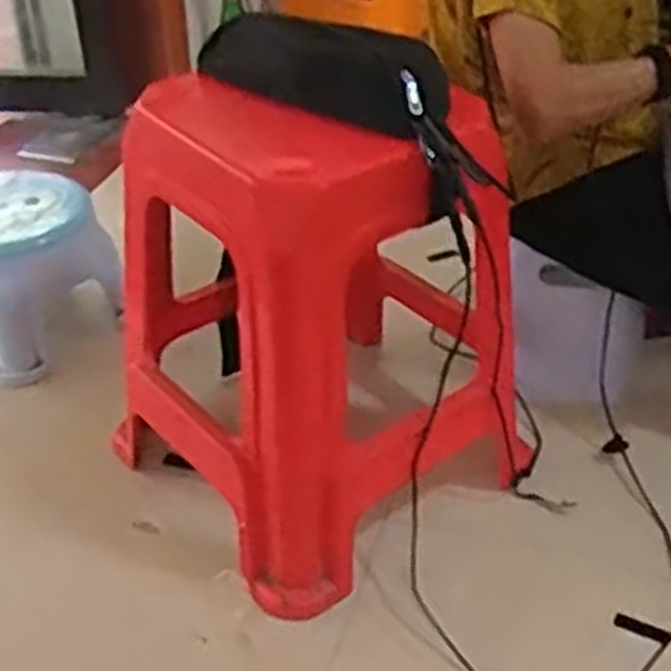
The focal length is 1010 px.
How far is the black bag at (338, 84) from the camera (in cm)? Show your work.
Edges: (211, 35), (450, 102)
Actual span ~ 25.1 cm
Apparent span = sqrt((450 - 211)**2 + (102 - 35)**2) = 248 px
Distance from the camera = focal length * actual span / apparent span = 1010 * 25.1 / 248 = 102.2 cm
